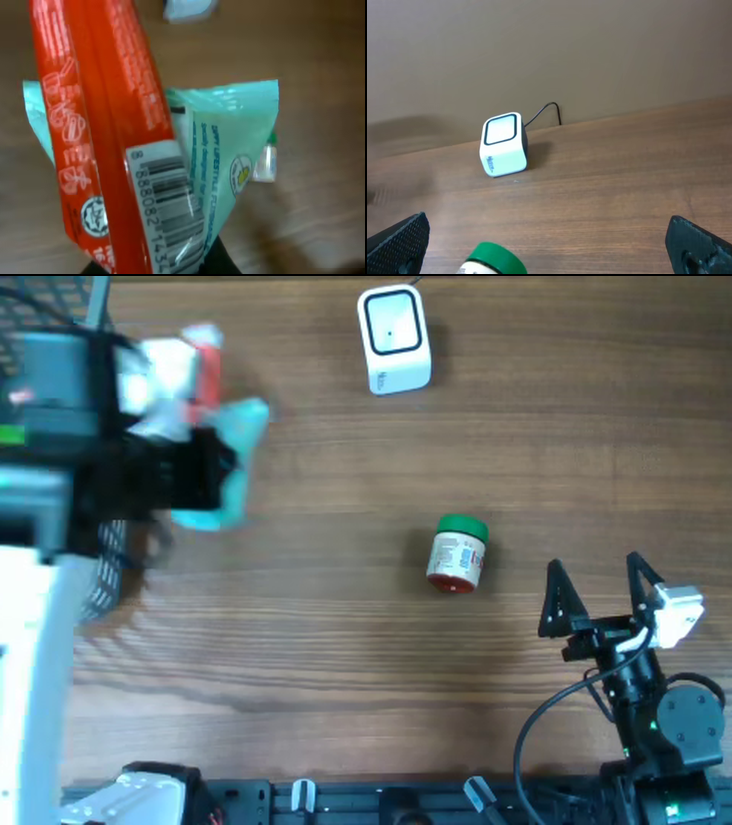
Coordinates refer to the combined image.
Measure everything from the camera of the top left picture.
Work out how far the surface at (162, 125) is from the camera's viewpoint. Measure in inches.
2.5 in.

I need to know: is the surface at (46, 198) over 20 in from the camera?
No.

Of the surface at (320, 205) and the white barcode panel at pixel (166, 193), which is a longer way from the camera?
The surface at (320, 205).

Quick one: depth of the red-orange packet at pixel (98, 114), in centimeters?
6.2 cm.

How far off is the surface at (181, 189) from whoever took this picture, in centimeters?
6.1 cm.

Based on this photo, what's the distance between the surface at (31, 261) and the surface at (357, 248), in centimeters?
61.8 cm.

